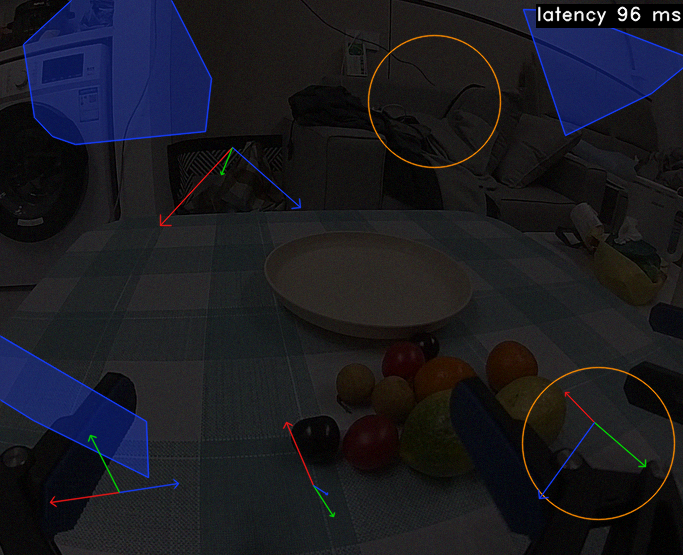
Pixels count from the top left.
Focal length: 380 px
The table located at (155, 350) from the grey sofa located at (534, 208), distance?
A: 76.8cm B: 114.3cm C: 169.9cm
C

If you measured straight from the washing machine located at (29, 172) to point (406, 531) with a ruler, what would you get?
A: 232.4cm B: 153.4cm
B

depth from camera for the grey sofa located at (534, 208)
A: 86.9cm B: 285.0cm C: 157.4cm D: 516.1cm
C

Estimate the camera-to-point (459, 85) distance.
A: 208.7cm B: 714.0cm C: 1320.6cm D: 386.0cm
A

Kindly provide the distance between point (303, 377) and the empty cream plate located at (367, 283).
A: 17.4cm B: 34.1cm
A

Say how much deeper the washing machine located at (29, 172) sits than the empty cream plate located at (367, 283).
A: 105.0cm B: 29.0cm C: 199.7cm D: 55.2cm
D

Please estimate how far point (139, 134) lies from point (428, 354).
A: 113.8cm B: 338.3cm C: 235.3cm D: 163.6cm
A

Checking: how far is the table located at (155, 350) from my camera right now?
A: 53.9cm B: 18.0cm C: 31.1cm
C

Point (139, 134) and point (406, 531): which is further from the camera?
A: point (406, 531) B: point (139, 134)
B

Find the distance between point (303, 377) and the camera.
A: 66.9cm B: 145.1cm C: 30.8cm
C

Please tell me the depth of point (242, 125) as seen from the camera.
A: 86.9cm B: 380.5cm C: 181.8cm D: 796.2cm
C

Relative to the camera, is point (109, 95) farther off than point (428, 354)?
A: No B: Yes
B

